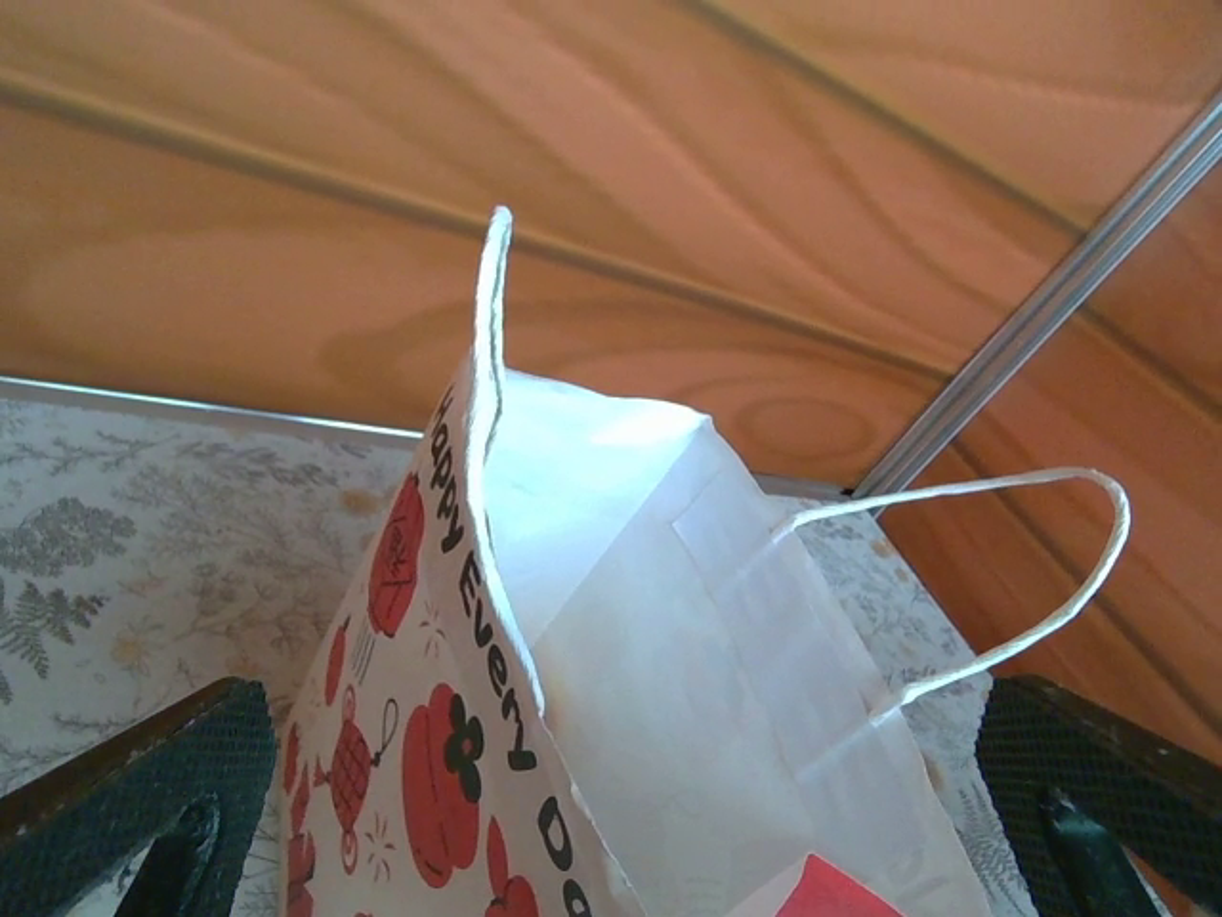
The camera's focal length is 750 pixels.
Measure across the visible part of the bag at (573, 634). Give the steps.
Real size: about 21.0 cm
Edge pixels: (372, 552), (927, 778)
Apparent size = sqrt((927 - 372)^2 + (778 - 552)^2) = 599 px
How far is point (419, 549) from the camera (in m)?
0.250
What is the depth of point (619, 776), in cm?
33.2
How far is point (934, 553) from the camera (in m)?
0.923
